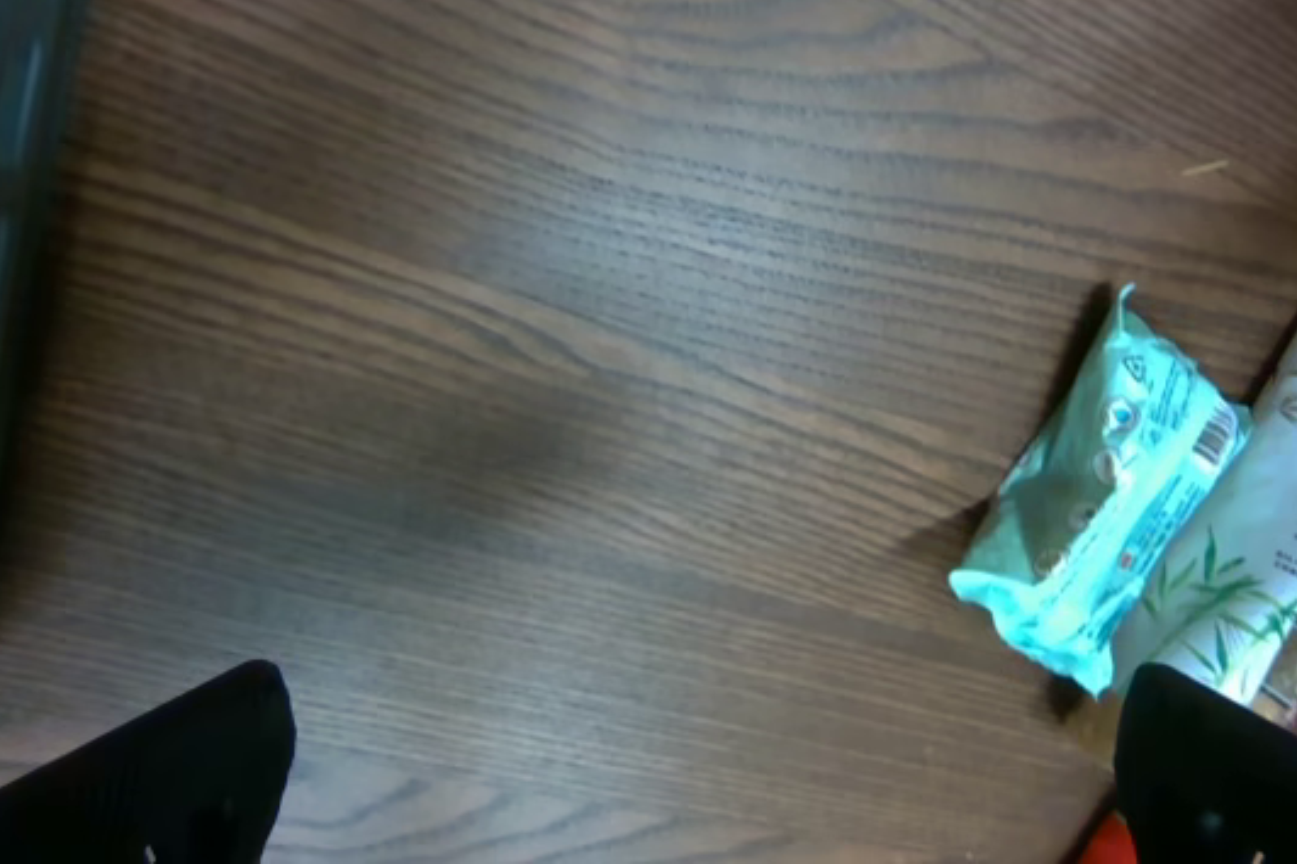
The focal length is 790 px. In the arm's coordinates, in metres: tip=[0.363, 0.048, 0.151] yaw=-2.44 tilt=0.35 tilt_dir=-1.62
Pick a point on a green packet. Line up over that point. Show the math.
Green packet: at (1135, 449)
Spot straight below the gripper: (565, 431)
Error right in the picture ≈ 0.184 m
Error up in the picture ≈ -0.005 m
Picture right, in the arm's axes = (cos(yaw), sin(yaw)) = (cos(-2.44), sin(-2.44)) = (-0.764, -0.645)
Picture up, in the arm's axes = (-sin(yaw), cos(yaw)) = (0.645, -0.764)
Move = error right × picture right + error up × picture up = 0.184 × (-0.764, -0.645) + (-0.005) × (0.645, -0.764) = (-0.144, -0.115) m
New position = tip + move = (0.363, 0.048) + (-0.144, -0.115) = (0.219, -0.067) m
Distance to move = √((-0.144)² + (-0.115)²) = 0.184 m
Lined up before the move (within 0.02 m)? 0.184 ≥ 0.02, so no
